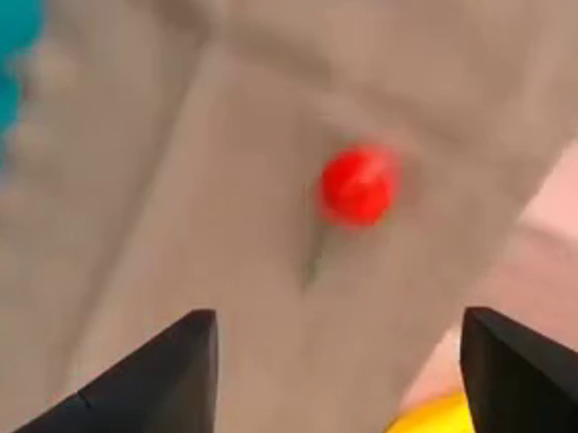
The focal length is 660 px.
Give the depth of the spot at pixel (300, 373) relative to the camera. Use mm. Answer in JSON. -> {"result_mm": 248}
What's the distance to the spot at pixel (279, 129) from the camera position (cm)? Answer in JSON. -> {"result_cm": 22.4}
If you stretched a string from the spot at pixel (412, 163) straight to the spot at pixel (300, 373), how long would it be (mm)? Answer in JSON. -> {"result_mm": 88}
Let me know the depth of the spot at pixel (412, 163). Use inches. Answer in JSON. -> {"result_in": 8.8}
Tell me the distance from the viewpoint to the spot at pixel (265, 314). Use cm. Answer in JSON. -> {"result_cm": 24.3}
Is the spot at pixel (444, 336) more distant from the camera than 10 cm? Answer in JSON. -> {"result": true}
